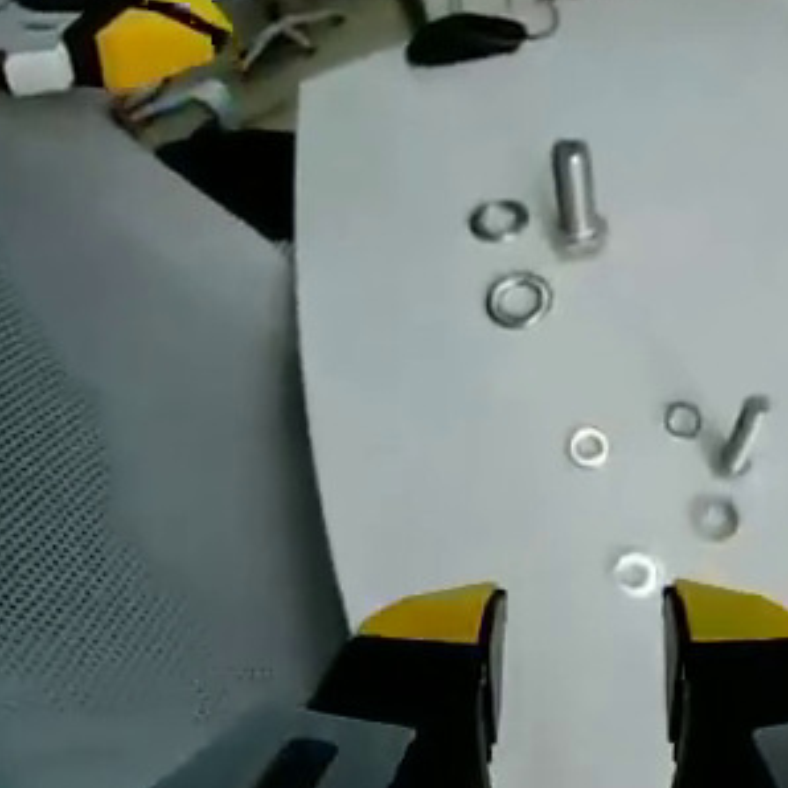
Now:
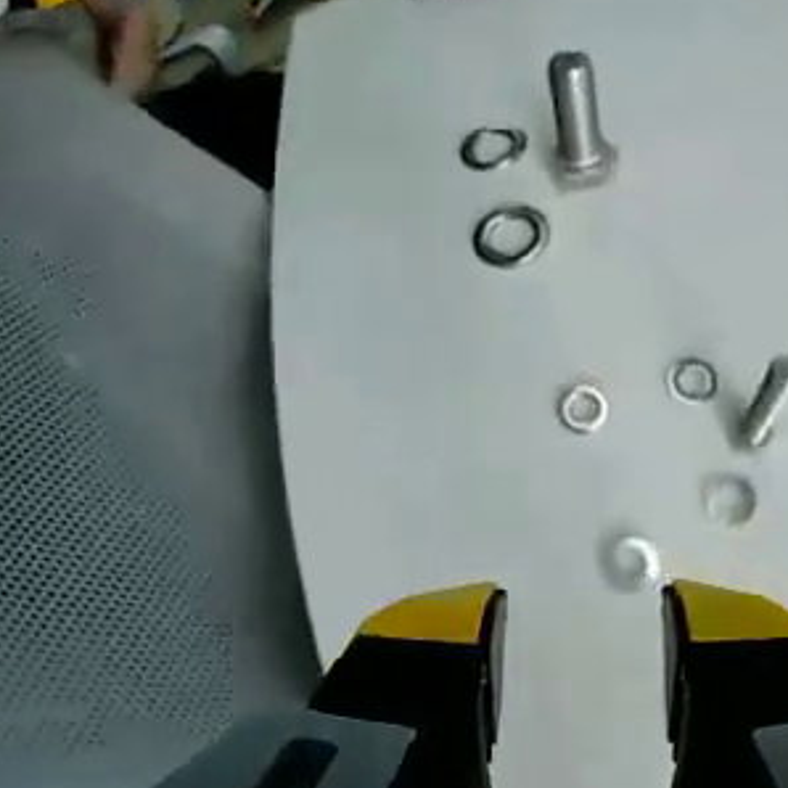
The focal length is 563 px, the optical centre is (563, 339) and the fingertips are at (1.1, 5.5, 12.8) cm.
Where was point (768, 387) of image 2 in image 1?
[742, 422]
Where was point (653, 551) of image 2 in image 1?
[652, 564]
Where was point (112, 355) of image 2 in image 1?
[144, 395]
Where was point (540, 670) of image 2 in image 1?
[543, 672]
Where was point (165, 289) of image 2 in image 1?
[194, 337]
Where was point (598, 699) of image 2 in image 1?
[605, 694]
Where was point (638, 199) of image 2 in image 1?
[629, 266]
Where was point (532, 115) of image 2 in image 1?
[533, 190]
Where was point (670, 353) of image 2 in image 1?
[661, 398]
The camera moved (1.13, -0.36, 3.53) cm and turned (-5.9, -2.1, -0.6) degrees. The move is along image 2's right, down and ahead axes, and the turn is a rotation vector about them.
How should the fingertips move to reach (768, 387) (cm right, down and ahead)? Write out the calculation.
Same point in image 1: (742, 422)
Lens distortion: too large to triangulate
Depth ≈ 15.5 cm
Right of the camera ≈ 5.9 cm
Down from the camera ≈ 1.4 cm
Offset = (right, down, depth) − fingertips = (5.9, 1.4, 15.5) − (1.1, 5.5, 12.8) = (4.8, -4.1, 2.7) cm
Would closing now pinch that exact spot? no
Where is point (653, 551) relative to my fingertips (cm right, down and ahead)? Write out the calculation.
Same point in image 1: (652, 564)
Lens distortion: too large to triangulate
Depth ≈ 18.3 cm
Right of the camera ≈ 3.1 cm
Down from the camera ≈ 7.3 cm
Offset = (right, down, depth) − fingertips = (3.1, 7.3, 18.3) − (1.1, 5.5, 12.8) = (2.0, 1.8, 5.5) cm
Would closing now pinch that exact spot? no
